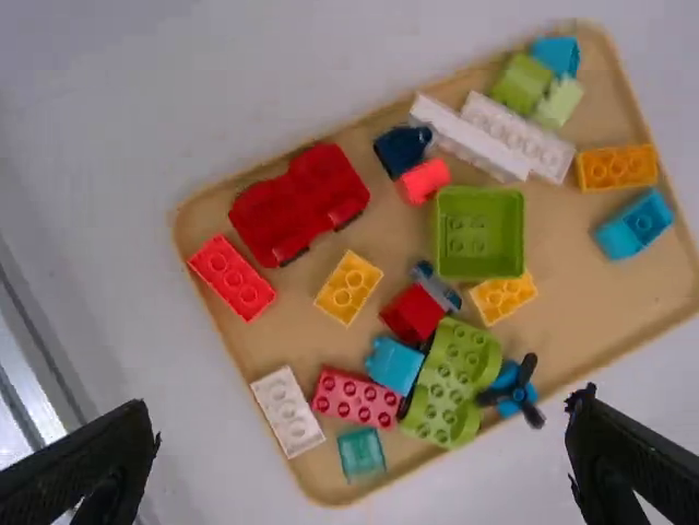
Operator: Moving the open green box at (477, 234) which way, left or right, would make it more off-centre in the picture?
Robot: right
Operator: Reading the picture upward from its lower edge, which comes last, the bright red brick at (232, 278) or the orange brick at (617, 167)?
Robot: the orange brick
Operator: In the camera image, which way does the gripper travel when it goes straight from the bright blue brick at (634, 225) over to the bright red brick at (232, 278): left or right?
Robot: left
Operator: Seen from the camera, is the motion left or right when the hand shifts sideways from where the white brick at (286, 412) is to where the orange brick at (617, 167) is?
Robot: right
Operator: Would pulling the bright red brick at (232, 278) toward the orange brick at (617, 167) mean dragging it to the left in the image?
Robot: no
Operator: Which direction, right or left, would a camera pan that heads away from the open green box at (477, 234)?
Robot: left
